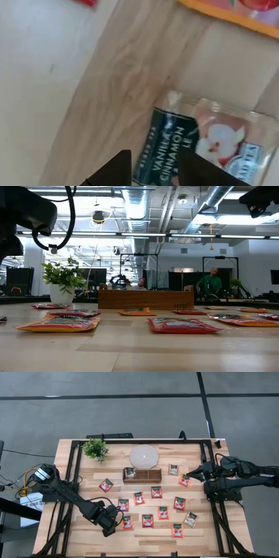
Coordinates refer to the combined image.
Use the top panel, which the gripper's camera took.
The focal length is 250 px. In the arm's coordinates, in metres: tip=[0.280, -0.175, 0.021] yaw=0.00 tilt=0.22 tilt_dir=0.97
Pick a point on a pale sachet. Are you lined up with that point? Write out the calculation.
Pale sachet: at (217, 150)
Where the gripper would land: (146, 144)
Error right in the image ≈ 0.041 m
Error up in the image ≈ -0.005 m
Image right, in the arm's axes = (cos(yaw), sin(yaw)) = (cos(0.00), sin(0.00)) = (1.000, 0.000)
Image up, in the arm's axes = (-sin(yaw), cos(yaw)) = (0.000, 1.000)
Move = error right * image right + error up * image up = 0.041 * (1.000, 0.000) + (-0.005) * (0.000, 1.000) = (0.041, -0.005) m
New position = tip + move = (0.280, -0.175) + (0.041, -0.005) = (0.321, -0.180) m
Distance to move = sqrt(0.041^2 + (-0.005)^2) = 0.041 m
Lined up (within 0.02 m)? 0.041 >= 0.02, so no
